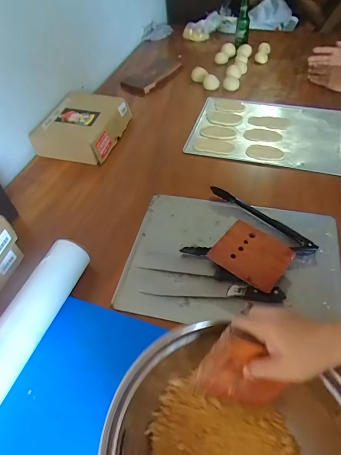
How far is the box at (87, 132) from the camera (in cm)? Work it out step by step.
Endpoints: (33, 128), (126, 128)
Physical span ≈ 29.4 cm
Apparent span = 126 - 33 = 93 px
Focal length ≈ 310 px
Distance = focal length × physical span / apparent span = 310 × 29.4 / 93 = 98.0 cm
